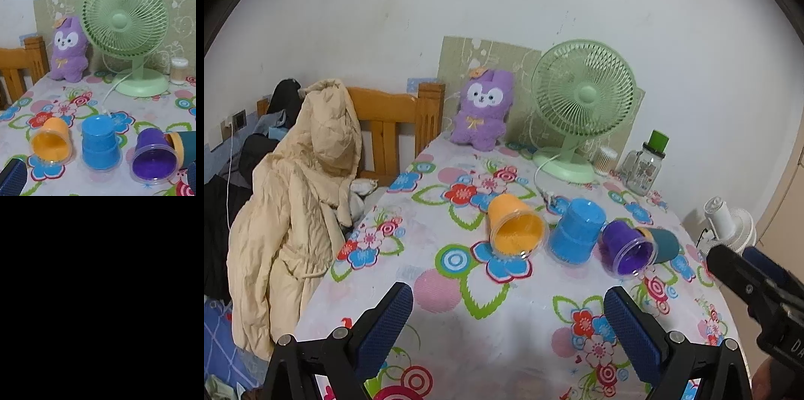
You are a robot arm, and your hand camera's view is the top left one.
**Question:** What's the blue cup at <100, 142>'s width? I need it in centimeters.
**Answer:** The width across the blue cup at <100, 142> works out to 6.2 cm.

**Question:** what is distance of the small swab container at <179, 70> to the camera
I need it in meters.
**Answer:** The z-distance from the camera to the small swab container at <179, 70> is 0.555 m.

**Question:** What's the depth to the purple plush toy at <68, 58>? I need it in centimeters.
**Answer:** Looking through the camera, the purple plush toy at <68, 58> is about 59.7 cm away.

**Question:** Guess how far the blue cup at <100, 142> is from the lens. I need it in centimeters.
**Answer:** Looking through the camera, the blue cup at <100, 142> is about 29.1 cm away.

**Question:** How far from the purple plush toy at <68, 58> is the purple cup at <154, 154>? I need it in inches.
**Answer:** Straight-line distance, the purple cup at <154, 154> to the purple plush toy at <68, 58>: 16.2 in.

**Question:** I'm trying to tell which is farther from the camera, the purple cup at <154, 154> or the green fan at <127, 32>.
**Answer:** From the camera's viewpoint, the farther of the purple cup at <154, 154> and the green fan at <127, 32> is the green fan.

